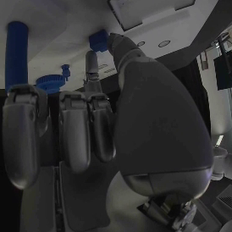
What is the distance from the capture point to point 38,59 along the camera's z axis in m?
0.12

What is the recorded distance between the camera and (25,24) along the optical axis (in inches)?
2.07

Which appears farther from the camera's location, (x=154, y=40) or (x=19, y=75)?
(x=154, y=40)

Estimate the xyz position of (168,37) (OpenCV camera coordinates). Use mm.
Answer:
(83, -95, 147)

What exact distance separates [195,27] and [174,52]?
0.13 metres

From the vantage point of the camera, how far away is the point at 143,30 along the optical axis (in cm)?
12.1

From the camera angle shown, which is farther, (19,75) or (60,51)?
(60,51)

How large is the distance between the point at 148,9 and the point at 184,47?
8.87 inches

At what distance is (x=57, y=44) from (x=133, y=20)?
9.0cm

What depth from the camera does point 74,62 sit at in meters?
0.17

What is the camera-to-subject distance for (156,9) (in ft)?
0.23

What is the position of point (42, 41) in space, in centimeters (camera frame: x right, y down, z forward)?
(-6.4, -4.8, 7.6)

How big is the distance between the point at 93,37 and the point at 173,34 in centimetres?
12.2

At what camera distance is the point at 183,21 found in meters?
0.11

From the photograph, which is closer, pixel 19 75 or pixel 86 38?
pixel 19 75

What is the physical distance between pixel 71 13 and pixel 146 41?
0.11m

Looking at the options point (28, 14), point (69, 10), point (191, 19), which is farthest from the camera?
point (191, 19)

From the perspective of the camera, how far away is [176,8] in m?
0.07

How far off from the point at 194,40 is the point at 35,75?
35.4 centimetres

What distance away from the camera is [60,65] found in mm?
164

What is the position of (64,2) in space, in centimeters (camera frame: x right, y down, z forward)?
(-4.0, -6.6, 6.1)

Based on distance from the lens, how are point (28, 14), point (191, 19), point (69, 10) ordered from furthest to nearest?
point (191, 19), point (69, 10), point (28, 14)

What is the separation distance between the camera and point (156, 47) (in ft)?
0.59
